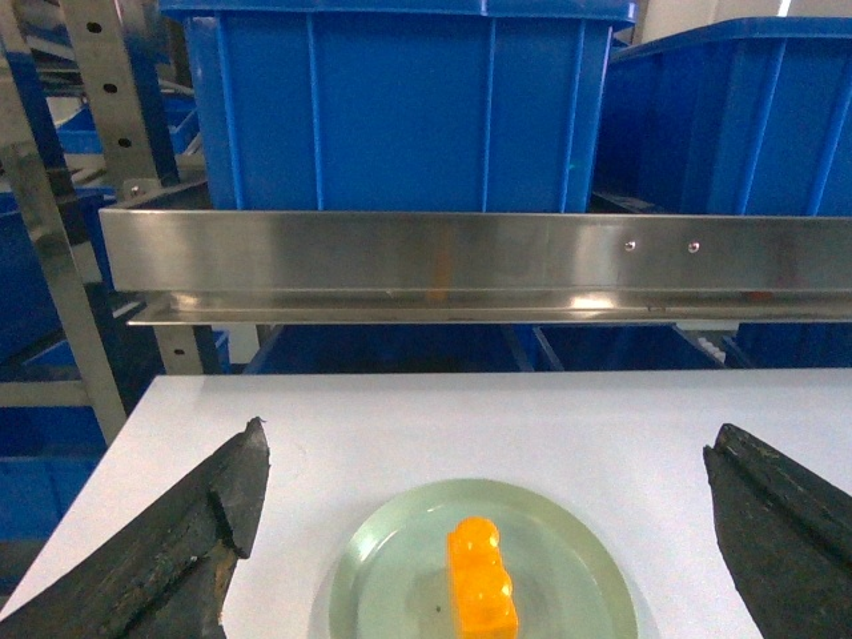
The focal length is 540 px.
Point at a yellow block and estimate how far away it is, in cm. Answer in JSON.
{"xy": [479, 578], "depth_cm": 30.0}
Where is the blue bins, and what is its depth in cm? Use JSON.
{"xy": [398, 107], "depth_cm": 41.1}
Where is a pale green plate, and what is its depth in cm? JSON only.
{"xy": [385, 573], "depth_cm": 34.9}
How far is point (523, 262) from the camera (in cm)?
46.2
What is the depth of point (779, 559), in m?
0.085
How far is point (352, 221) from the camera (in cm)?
43.9
